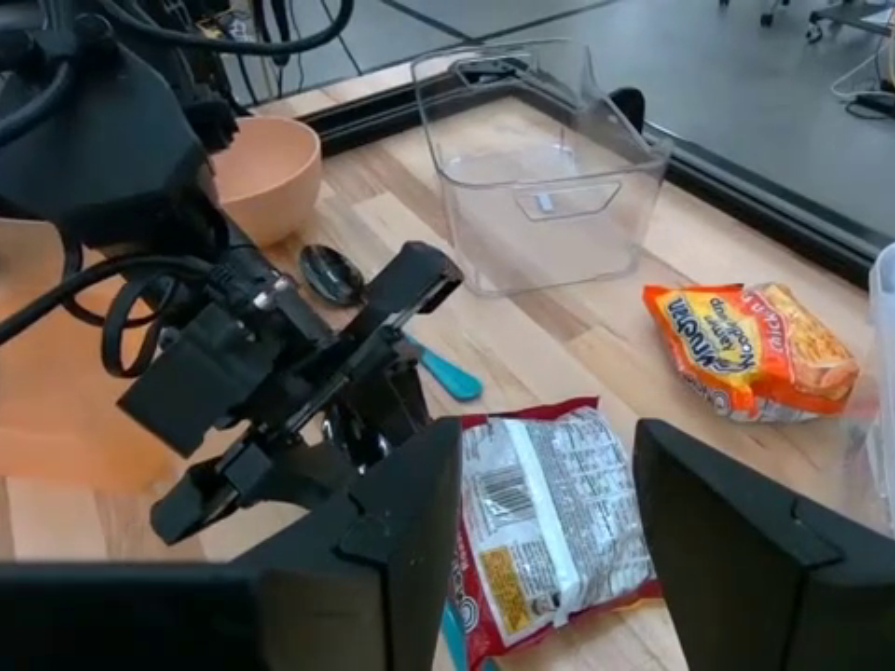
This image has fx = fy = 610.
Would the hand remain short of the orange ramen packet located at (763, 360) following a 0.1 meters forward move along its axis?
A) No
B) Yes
B

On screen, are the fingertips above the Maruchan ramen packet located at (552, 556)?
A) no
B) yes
B

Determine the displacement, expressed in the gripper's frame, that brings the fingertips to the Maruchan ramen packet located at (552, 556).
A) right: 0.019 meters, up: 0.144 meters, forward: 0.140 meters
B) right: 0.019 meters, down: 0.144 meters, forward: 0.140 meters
B

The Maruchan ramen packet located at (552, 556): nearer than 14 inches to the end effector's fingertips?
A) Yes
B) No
A

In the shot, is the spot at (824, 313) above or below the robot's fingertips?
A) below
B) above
B

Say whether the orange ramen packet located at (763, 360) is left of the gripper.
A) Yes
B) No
B

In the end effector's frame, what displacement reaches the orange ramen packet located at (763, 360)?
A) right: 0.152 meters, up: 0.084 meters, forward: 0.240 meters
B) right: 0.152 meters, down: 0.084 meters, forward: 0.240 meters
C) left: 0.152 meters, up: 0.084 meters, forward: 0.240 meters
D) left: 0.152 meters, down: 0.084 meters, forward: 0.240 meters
B

